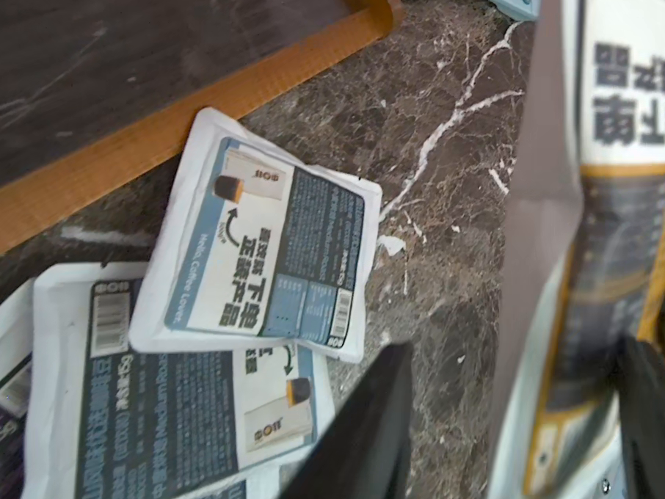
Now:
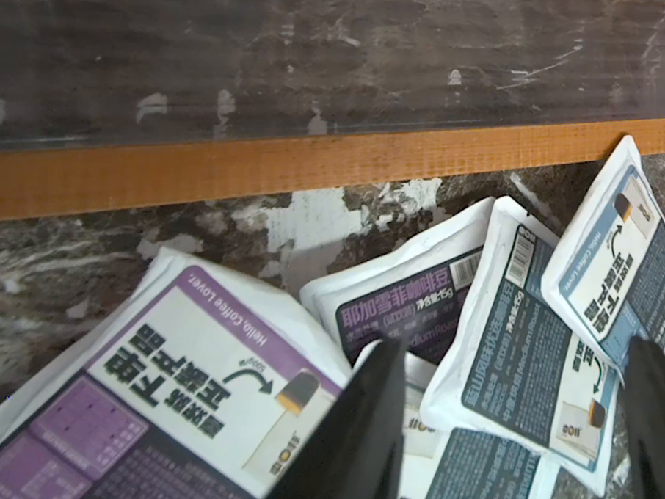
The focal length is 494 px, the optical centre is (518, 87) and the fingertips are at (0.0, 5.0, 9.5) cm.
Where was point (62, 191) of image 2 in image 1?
out of view
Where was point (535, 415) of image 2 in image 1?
[206, 457]
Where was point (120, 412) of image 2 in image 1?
out of view
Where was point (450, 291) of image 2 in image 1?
[9, 426]
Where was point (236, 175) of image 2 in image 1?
out of view
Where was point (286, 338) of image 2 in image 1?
out of view
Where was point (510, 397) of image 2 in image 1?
[156, 469]
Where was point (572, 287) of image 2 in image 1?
[186, 312]
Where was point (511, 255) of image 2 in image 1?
[92, 326]
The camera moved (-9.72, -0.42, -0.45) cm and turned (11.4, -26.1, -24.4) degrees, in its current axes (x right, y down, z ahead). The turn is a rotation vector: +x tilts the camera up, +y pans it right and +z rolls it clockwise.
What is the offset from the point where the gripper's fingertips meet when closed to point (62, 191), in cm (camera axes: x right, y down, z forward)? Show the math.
Same point in image 1: out of view, so can't triangulate
Estimated depth ≈ 15.8 cm
Right of the camera ≈ -14.6 cm
Down from the camera ≈ 3.1 cm
From the fingertips = (right, down, depth) - fingertips = (-14.6, 3.1, 15.8) - (0.0, 5.0, 9.5) = (-14.6, -1.9, 6.3) cm
If I closed now, would that point be between the fingertips? no
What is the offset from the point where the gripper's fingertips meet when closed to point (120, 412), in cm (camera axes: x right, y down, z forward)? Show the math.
Same point in image 1: out of view, so can't triangulate
Estimated depth ≈ 15.9 cm
Right of the camera ≈ -12.8 cm
Down from the camera ≈ 9.8 cm
From the fingertips = (right, down, depth) - fingertips = (-12.8, 9.8, 15.9) - (0.0, 5.0, 9.5) = (-12.8, 4.8, 6.4) cm
If I closed now, would that point be between the fingertips? no
